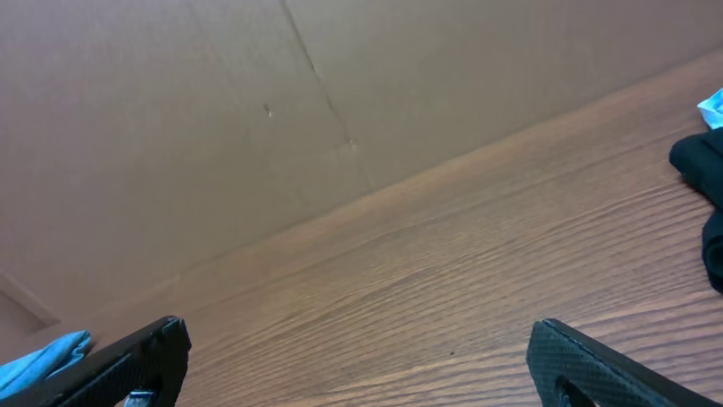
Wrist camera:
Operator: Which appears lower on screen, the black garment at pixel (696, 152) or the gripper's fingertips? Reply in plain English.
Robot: The gripper's fingertips are lower in the camera image.
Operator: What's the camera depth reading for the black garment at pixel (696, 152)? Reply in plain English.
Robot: The estimated depth of the black garment at pixel (696, 152) from the camera is 31.9 cm.
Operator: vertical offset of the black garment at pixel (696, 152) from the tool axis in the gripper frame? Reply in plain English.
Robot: The gripper's vertical error to the black garment at pixel (696, 152), expressed in its own frame, is 2.1 cm down.
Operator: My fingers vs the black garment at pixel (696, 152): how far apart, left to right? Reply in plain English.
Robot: The side offset from the fingertips to the black garment at pixel (696, 152) works out to 29.6 cm right.
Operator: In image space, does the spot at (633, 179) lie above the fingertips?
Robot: Yes.
